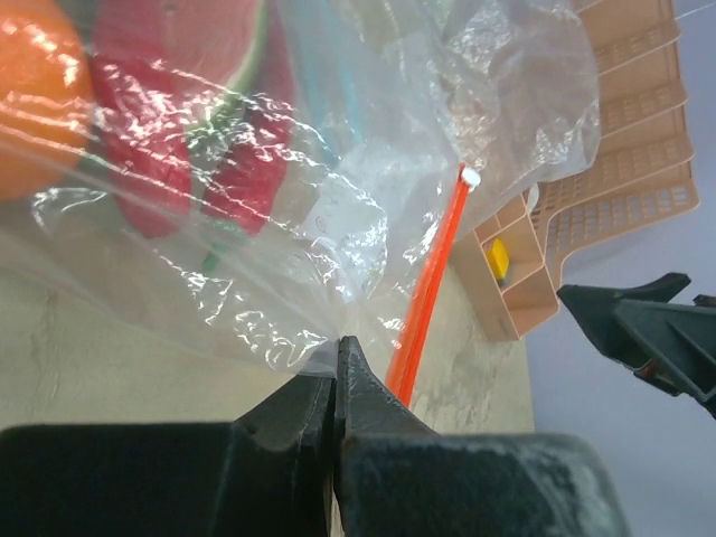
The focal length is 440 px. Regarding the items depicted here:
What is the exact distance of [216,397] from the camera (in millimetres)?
240

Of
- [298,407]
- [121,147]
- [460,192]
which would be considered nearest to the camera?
[298,407]

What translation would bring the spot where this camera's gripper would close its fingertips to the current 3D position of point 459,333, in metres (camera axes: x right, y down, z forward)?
(0.124, 0.049, 0.378)

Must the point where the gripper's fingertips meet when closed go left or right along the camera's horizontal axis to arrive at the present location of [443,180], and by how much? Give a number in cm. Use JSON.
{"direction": "right", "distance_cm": 6.1}

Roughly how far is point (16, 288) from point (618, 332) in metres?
0.413

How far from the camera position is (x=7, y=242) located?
159mm

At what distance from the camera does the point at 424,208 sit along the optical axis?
0.891 feet

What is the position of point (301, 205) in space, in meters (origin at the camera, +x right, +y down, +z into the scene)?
(-0.033, -0.036, 0.232)

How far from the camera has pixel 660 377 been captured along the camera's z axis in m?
0.341

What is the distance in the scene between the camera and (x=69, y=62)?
0.148 m

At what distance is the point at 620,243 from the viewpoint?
2.399ft

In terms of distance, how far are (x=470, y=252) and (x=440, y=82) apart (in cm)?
21.3

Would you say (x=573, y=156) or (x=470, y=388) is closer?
(x=573, y=156)

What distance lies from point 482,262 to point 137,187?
425mm

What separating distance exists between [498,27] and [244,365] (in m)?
0.359

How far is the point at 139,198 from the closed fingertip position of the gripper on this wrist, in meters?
0.098

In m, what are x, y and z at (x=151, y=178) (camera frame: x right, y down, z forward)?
(-0.081, -0.036, 0.165)

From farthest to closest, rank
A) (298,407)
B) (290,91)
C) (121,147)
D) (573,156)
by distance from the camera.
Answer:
(573,156)
(290,91)
(121,147)
(298,407)

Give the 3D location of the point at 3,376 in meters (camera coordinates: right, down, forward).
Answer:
(-0.138, 0.040, 0.165)

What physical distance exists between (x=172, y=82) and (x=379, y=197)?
5.21 inches

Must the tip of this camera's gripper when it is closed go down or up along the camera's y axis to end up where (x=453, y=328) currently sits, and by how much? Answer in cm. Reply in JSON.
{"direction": "down", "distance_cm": 4.1}

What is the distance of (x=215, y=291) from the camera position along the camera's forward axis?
0.685 ft

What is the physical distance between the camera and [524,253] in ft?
1.845

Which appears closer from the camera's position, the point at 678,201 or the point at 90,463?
the point at 90,463

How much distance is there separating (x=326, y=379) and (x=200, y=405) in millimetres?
158

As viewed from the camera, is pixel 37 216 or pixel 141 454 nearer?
pixel 141 454

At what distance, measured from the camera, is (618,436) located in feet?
2.277
